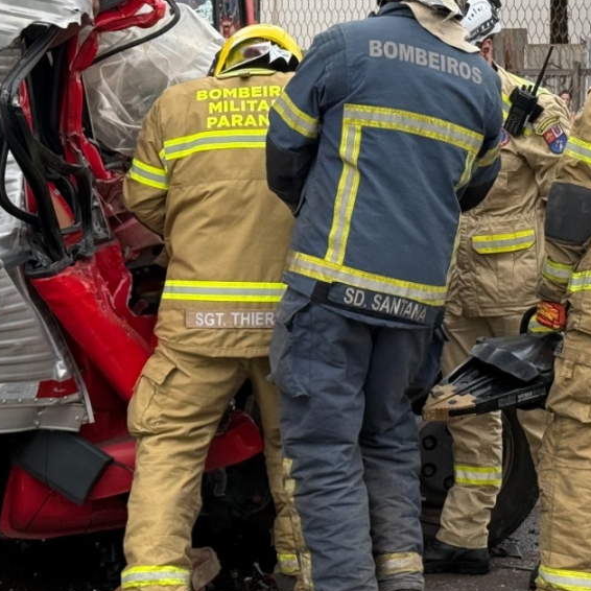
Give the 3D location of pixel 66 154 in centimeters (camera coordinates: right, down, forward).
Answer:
(-61, -37, 423)

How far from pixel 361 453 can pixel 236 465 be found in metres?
0.51

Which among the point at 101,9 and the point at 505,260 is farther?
the point at 505,260

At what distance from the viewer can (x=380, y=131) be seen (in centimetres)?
411

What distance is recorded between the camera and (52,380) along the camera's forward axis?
4.11 meters

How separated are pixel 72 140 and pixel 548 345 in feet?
4.68

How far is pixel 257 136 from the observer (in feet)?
14.3

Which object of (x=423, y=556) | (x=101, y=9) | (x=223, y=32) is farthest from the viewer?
(x=223, y=32)

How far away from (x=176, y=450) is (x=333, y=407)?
1.49ft

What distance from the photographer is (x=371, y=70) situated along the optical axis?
4.08 metres

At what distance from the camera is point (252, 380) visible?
175 inches

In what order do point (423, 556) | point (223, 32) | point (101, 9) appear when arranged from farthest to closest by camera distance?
point (223, 32) → point (423, 556) → point (101, 9)

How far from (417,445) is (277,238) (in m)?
0.71

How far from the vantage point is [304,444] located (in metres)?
4.20

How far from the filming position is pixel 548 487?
174 inches

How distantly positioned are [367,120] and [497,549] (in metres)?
1.83

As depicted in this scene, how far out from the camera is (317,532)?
4.18 metres

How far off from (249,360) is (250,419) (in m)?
0.33

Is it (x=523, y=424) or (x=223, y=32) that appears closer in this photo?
(x=523, y=424)

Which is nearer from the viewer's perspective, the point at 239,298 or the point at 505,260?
the point at 239,298

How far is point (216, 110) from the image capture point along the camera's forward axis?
14.3 ft

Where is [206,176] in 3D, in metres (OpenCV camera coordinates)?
(-0.24, -0.32, 4.32)

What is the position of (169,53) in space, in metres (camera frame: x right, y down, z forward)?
(-0.40, -0.77, 5.08)
